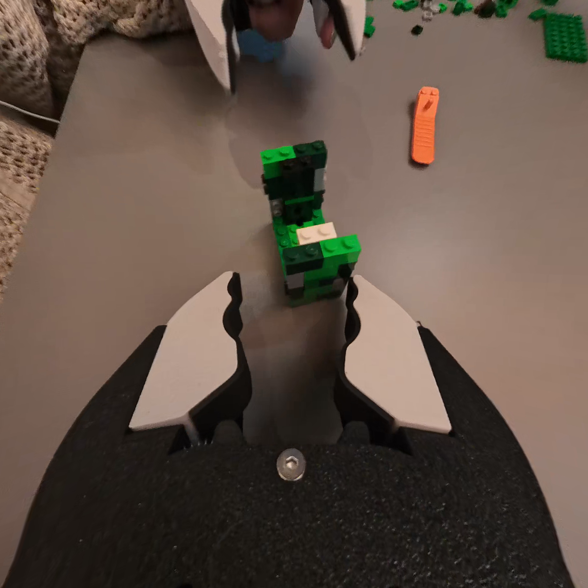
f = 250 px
How far from the camera would you say the spot at pixel (x=262, y=260) is? In mm, please. about 165 millimeters
How far from the camera would you say the counter at (x=143, y=206) is? In mm, please. about 181 millimeters
How far from the camera would you say the green lego block at (x=341, y=252) is? In mm, please. about 102 millimeters
How far from the camera would you say the spot at pixel (x=559, y=578) is? In mm, please. about 40 millimeters
How far from the camera would you say the spot at pixel (x=458, y=255) is? In mm, please. about 164 millimeters
How far from the camera would you say the spot at pixel (x=357, y=116) is? In mm, please. about 207 millimeters
What's the distance from my viewpoint to the spot at pixel (x=562, y=317)? In mm, please. about 149 millimeters
